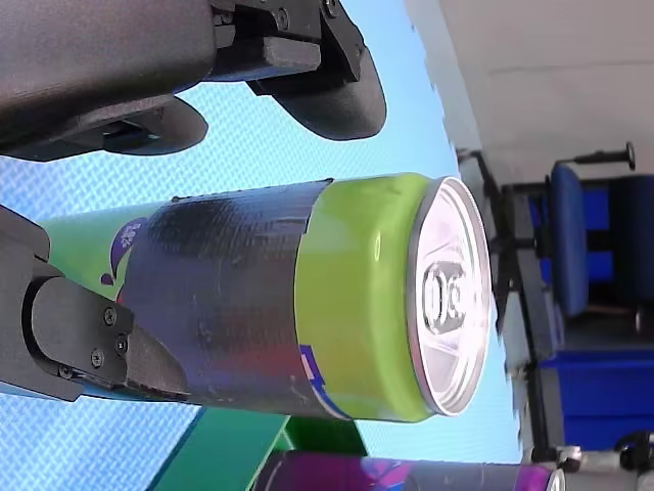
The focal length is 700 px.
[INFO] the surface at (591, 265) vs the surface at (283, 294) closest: the surface at (283, 294)
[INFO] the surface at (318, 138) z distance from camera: 39 cm
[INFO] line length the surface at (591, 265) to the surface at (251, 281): 302 cm
